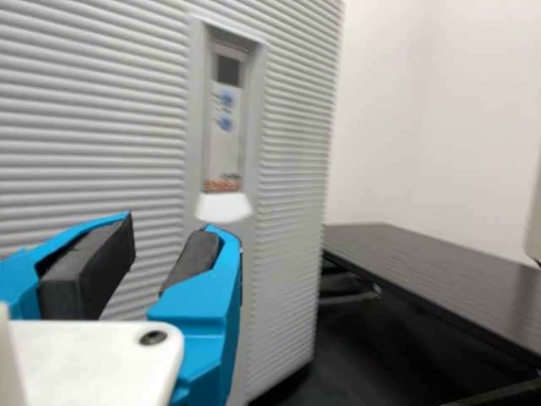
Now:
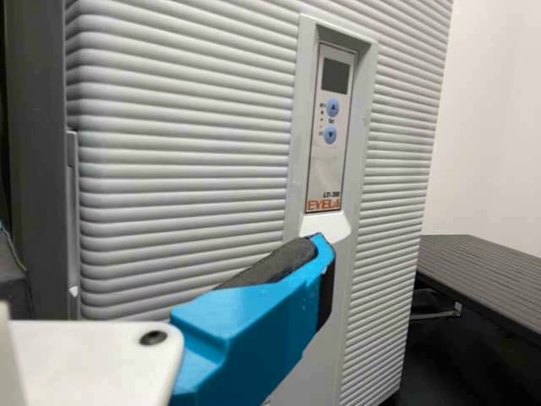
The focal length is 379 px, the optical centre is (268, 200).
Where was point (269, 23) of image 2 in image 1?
[158, 20]
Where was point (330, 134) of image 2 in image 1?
[227, 122]
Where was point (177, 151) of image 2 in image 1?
[70, 132]
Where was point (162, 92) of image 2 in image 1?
[53, 78]
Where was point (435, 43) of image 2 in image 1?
[325, 45]
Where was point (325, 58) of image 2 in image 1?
[217, 54]
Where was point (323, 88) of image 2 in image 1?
[216, 80]
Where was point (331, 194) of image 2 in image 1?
[230, 176]
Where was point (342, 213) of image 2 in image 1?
[242, 194]
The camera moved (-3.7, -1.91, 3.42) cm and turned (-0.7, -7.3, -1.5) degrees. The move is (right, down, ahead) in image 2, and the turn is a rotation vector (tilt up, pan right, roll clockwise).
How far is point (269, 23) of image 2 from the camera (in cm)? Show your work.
Match in image 1: (158, 20)
Lens distortion: small
Corrected for the turn = (158, 20) rotated by (0.7, 7.3, 1.5) degrees = (213, 17)
Parallax in x = 213 − 269 = -56 px
Pixels from centre = 213 − 268 = -55 px
Depth = (focal length × move right − pixels from centre × move ahead) ÷ parallax = (379 × (-3.7) − (-55) × 3.42) ÷ (-56) = (-1402.3 − (-188.1)) ÷ (-56) = -1214.2 ÷ (-56) = 21.7 cm
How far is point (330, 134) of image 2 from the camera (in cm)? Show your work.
Match in image 1: (227, 122)
Lens distortion: small
Corrected for the turn = (227, 122) rotated by (0.7, 7.3, 1.5) degrees = (278, 117)
Parallax in x = 278 − 330 = -52 px
Pixels from centre = 278 − 268 = 10 px
Depth = (focal length × move right − pixels from centre × move ahead) ÷ parallax = (379 × (-3.7) − 10 × 3.42) ÷ (-52) = (-1402.3 − 34.2) ÷ (-52) = -1436.5 ÷ (-52) = 27.6 cm
